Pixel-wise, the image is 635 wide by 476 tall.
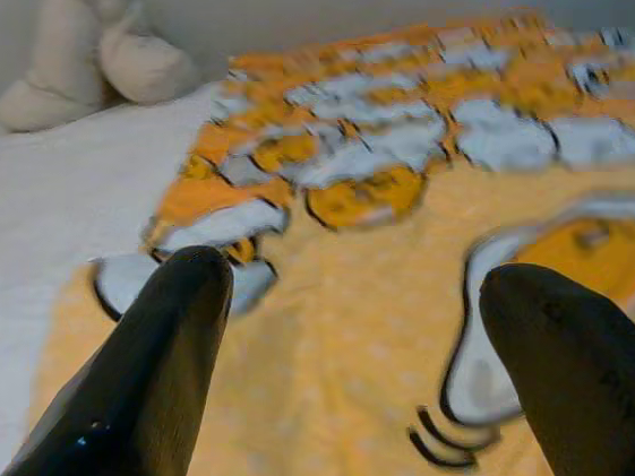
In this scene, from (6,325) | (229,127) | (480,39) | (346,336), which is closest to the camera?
(346,336)

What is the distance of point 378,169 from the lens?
508mm

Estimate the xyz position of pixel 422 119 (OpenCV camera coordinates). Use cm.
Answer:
(14.2, -16.0, 62.4)

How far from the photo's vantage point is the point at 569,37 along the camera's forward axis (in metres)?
0.84

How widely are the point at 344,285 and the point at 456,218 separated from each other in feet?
0.41

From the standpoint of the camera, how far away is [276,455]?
9.12 inches

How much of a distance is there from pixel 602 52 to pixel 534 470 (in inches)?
29.48

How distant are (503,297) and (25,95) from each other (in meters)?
1.20

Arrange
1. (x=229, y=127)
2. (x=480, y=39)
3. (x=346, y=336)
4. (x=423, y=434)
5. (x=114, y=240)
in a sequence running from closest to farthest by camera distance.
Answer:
(x=423, y=434), (x=346, y=336), (x=114, y=240), (x=229, y=127), (x=480, y=39)

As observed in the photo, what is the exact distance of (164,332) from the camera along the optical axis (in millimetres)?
69

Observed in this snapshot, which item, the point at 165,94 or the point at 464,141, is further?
the point at 165,94

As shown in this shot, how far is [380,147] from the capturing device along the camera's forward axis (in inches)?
22.14

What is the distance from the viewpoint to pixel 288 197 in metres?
0.49

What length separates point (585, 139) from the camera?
0.48 meters

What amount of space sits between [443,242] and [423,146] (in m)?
0.21

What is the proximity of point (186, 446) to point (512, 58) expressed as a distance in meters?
0.89

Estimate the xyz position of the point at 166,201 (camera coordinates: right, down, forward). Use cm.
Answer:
(-17.5, -4.1, 53.5)

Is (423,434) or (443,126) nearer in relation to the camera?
(423,434)

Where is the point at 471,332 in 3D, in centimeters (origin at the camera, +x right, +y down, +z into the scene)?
(9.3, 5.8, 27.8)

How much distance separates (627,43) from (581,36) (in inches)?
4.06

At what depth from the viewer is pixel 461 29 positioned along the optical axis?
104.6 cm

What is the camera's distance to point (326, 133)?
638 millimetres
